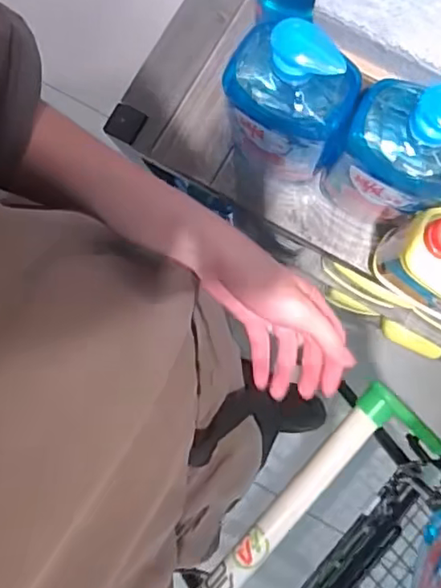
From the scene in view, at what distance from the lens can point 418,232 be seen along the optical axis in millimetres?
449

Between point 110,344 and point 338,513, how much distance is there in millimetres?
1159

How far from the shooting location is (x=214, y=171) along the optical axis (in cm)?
63.3

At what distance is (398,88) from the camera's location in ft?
1.436

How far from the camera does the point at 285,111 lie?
45.6 centimetres

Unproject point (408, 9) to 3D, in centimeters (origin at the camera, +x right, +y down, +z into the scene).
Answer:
(15.9, -24.0, 43.9)

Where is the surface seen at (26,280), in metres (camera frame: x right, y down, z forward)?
(-0.099, -0.011, 0.317)

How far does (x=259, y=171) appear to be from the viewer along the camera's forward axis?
2.105ft

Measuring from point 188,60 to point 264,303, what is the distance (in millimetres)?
368

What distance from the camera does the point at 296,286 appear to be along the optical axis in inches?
16.48

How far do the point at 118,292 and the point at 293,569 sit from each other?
1.139 metres

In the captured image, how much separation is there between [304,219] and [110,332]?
322 mm

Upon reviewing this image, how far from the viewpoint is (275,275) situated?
41.4cm

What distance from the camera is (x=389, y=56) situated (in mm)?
451

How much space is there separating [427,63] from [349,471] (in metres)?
1.139

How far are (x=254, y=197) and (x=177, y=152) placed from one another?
10.0 centimetres

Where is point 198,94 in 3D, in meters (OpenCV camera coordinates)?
(-0.024, -0.233, 0.639)

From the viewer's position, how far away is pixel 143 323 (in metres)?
0.417
